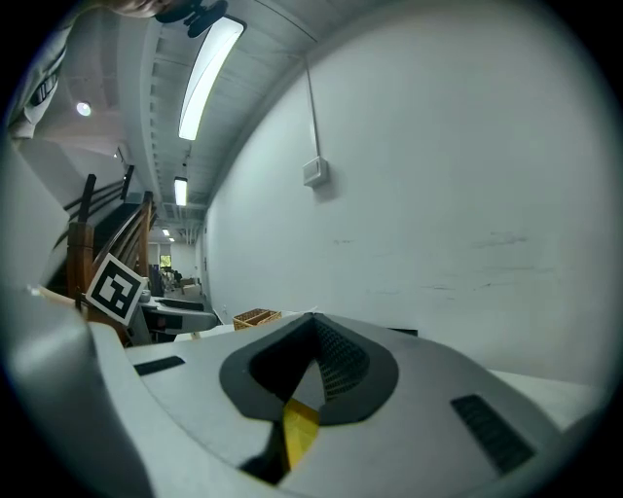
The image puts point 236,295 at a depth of 1.27 meters.
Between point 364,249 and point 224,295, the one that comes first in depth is point 364,249.
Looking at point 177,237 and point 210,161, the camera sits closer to point 210,161.
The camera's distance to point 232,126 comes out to 1.40 meters.
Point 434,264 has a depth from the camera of 0.28 meters.
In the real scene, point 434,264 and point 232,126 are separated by 2.29 meters, point to point.
